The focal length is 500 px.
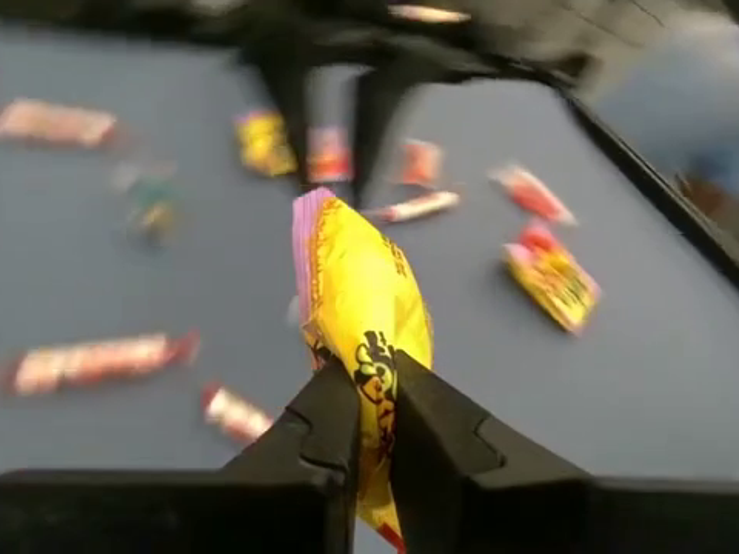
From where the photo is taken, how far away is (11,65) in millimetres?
343

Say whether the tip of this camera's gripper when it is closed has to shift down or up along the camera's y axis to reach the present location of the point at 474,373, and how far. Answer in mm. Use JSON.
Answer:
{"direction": "down", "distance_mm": 39}

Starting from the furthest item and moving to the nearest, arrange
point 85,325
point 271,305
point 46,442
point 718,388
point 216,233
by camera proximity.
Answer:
point 718,388 → point 216,233 → point 271,305 → point 85,325 → point 46,442

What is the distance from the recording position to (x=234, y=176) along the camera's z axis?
34.7 centimetres

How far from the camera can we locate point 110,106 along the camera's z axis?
349 millimetres

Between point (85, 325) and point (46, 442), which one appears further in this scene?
point (85, 325)

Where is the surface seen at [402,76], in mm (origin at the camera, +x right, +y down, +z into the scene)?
(14, -89, 224)

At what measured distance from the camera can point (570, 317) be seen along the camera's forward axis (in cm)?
35.7

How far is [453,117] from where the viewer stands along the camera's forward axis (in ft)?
1.662

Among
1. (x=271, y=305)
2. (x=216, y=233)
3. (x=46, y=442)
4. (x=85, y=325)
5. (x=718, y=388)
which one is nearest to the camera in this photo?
(x=46, y=442)

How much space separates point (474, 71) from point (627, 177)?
14.16 inches

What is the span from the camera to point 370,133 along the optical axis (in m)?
0.232

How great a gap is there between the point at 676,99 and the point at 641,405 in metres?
1.156

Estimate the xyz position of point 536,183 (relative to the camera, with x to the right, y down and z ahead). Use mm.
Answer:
(146, -82, 453)

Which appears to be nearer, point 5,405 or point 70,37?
point 5,405

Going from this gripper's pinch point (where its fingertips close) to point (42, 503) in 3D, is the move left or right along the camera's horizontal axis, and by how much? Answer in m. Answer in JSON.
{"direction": "left", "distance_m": 0.024}

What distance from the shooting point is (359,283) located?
0.357 feet

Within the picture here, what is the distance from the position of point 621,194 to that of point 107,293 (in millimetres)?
481

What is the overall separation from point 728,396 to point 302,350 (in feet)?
1.026

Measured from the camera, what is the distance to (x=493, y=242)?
39.9 centimetres

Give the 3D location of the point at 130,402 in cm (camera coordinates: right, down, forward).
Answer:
(-11.2, 5.9, 22.4)

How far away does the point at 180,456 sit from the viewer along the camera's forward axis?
0.218 m

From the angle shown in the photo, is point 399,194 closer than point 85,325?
No

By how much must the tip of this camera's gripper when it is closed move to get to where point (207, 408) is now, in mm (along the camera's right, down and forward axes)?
(-78, 43, 121)

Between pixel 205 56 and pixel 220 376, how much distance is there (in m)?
0.317

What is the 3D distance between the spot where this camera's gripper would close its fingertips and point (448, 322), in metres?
0.224

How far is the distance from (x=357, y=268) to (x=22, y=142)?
0.989ft
